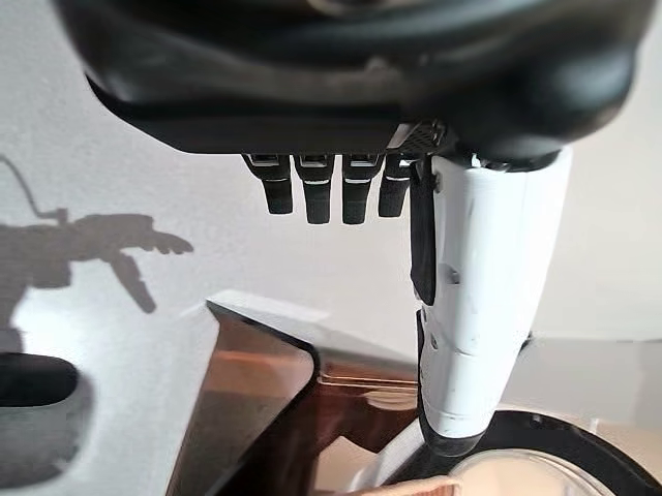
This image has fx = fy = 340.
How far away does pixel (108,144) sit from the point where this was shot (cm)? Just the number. 56.7
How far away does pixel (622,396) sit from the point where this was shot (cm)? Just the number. 121.7
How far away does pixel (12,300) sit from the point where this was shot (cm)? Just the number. 45.4
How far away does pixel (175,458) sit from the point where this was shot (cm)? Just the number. 56.9
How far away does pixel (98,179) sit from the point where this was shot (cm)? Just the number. 55.0
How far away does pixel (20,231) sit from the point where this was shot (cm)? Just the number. 46.9
